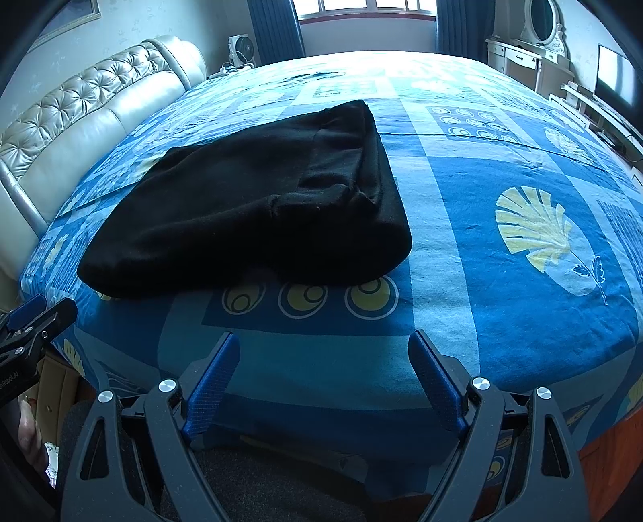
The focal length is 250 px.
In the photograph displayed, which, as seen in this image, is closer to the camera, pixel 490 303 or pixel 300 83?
pixel 490 303

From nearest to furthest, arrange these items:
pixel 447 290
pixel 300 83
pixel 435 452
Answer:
pixel 435 452, pixel 447 290, pixel 300 83

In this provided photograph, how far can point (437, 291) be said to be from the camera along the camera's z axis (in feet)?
0.49

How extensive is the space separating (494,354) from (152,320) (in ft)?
0.83

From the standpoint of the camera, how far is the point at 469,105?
34.4 cm

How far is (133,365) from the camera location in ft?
0.50

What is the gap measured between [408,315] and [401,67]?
868 mm

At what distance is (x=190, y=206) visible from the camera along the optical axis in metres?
0.17

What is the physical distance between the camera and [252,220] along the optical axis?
0.431 ft

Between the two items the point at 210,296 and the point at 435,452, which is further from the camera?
the point at 210,296

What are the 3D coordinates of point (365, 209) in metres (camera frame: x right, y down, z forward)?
(0.022, -0.032, 0.129)

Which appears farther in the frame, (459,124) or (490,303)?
(459,124)

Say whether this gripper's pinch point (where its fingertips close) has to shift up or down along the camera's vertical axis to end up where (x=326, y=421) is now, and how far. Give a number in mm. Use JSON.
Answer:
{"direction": "down", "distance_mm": 47}

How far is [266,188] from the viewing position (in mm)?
169

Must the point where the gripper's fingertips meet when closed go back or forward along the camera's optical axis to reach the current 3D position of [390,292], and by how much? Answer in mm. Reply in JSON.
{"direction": "forward", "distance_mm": 26}

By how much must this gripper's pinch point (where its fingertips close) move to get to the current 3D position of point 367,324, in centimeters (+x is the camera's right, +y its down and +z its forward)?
(2.5, -0.3, 1.6)

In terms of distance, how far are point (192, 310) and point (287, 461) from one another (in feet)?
0.42

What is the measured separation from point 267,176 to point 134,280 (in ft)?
0.44

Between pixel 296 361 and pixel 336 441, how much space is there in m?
0.05

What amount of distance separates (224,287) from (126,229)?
0.12 metres

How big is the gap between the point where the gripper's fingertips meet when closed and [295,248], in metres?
0.05

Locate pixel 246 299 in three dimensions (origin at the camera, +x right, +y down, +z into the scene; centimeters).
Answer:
(-5.5, 2.1, 16.9)

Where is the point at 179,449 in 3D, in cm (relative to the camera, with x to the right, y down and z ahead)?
(-3.8, 4.6, 4.2)

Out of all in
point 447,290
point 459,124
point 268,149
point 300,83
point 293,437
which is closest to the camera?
point 293,437

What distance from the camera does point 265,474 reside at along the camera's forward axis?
106 mm

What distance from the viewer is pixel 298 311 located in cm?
15.7

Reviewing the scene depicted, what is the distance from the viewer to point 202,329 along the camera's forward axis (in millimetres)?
159
